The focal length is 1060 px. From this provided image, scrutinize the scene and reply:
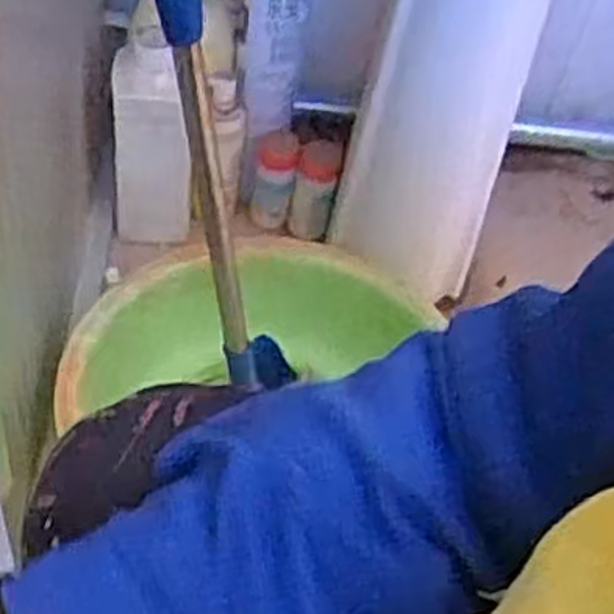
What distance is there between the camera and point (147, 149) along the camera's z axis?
3.411ft

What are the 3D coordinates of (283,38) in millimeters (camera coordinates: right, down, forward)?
(-24, -252, 1031)

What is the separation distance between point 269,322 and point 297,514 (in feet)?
2.112

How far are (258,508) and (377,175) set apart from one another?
710 millimetres

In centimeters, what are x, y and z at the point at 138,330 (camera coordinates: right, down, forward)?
(-15.5, 2.2, 96.2)

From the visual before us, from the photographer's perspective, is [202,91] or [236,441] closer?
[236,441]

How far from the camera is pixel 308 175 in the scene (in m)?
1.131

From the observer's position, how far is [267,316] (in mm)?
1015

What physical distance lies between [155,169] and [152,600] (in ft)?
2.441

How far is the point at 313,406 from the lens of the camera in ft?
1.303

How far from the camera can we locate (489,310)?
398mm

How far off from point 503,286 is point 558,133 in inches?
8.75

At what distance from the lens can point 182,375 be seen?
1.004 meters

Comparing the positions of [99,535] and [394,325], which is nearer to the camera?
[99,535]

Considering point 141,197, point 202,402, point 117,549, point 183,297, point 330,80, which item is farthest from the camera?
point 330,80

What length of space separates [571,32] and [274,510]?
3.150 ft

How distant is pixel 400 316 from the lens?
1053 mm

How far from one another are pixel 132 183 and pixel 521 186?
497 mm

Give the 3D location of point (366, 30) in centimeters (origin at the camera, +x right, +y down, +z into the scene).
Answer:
(5.9, -28.7, 115.3)

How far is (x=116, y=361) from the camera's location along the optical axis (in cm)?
95.1

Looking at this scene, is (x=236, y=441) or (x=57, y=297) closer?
(x=236, y=441)

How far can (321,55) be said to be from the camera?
1150 millimetres

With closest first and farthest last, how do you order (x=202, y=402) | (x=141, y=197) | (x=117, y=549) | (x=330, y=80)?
(x=117, y=549), (x=202, y=402), (x=141, y=197), (x=330, y=80)
